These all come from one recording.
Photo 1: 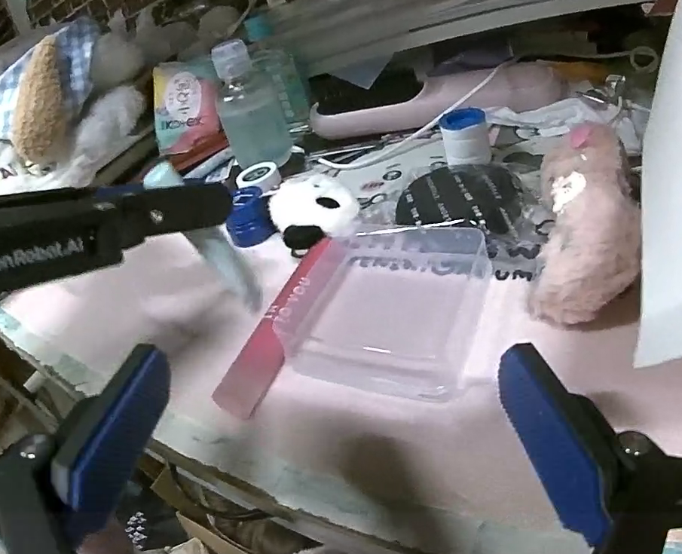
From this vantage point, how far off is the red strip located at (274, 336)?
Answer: 19.5 cm
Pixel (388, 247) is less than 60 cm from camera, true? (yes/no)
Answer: yes
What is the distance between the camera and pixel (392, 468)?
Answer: 14.9 cm
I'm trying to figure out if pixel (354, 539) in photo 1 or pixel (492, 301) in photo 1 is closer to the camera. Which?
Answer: pixel (354, 539) in photo 1
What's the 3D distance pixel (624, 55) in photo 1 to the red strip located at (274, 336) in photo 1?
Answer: 34.9 cm
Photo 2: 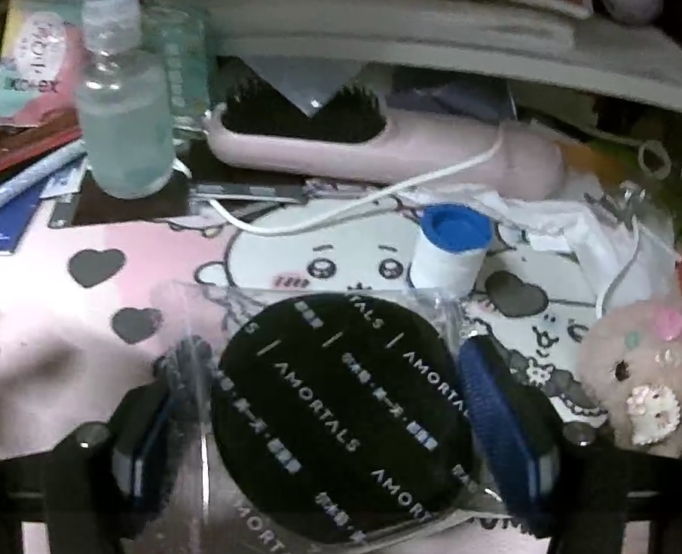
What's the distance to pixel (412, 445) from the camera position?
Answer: 10.0 cm
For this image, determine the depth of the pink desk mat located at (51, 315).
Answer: 17.2 cm
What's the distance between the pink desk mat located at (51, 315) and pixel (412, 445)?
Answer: 16.0 cm
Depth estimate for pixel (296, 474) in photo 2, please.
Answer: 9.3 cm
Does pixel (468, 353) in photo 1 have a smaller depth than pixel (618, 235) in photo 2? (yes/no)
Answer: yes
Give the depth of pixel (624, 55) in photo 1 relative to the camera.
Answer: 29.7 cm
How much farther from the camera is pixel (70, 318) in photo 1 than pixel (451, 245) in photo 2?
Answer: 10.8 cm
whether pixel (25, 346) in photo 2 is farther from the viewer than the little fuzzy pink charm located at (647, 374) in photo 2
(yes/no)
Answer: yes
